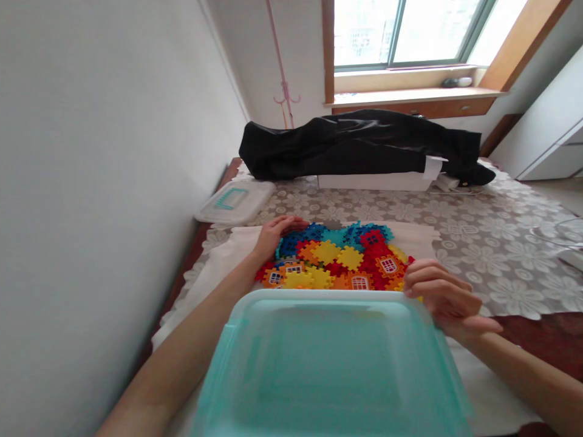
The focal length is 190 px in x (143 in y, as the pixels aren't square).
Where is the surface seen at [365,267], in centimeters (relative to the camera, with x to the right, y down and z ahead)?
(14.9, 13.1, 36.8)

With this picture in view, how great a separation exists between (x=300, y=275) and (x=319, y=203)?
30.8cm

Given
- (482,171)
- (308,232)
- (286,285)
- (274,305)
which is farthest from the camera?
(482,171)

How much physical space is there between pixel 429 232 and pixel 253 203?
502 millimetres

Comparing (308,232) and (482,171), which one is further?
(482,171)

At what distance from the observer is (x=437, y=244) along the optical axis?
0.403 m

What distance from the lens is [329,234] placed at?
41.2cm

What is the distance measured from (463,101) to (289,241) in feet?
7.477

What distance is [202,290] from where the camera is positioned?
405 mm

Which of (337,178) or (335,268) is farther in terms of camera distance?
(337,178)

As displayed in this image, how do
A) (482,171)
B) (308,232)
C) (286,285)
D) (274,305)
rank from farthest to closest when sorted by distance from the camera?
1. (482,171)
2. (308,232)
3. (286,285)
4. (274,305)

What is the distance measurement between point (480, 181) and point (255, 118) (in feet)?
4.946

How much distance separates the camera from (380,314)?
0.312 m

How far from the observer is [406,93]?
5.168ft

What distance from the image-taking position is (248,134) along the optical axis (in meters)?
0.613

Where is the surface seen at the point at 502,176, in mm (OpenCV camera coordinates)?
(748, -196, 567)

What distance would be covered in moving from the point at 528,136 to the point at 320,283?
2716 millimetres

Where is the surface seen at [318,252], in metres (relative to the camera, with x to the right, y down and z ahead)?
(0.056, 0.090, 0.379)

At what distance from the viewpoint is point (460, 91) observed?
1.439 metres

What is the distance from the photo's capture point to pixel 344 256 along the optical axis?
362 millimetres

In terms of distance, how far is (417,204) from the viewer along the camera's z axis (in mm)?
511

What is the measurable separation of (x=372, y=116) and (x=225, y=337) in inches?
27.33
